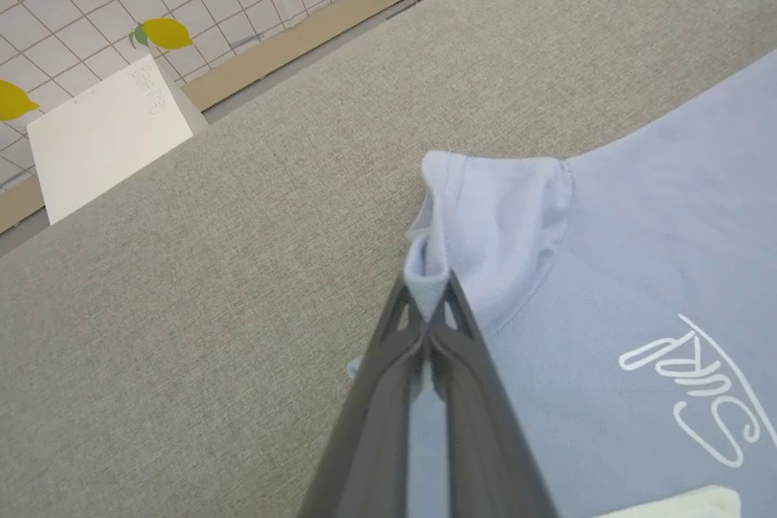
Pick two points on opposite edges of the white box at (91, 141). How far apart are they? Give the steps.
Actual span ≈ 22.4 cm
Endpoints: (38, 175), (178, 88)
Span in the image = sqrt((178 - 38)^2 + (175 - 88)^2) = 165 px
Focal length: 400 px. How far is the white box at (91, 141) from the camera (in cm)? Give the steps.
Depth = focal length * actual span / span in the image = 400 * 22.4 / 165 = 54.3 cm
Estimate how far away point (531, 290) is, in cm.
17.3
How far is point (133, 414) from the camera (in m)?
0.174
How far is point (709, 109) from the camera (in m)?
0.199
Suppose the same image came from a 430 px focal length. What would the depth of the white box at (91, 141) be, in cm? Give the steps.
Depth = focal length * actual span / span in the image = 430 * 22.4 / 165 = 58.4 cm
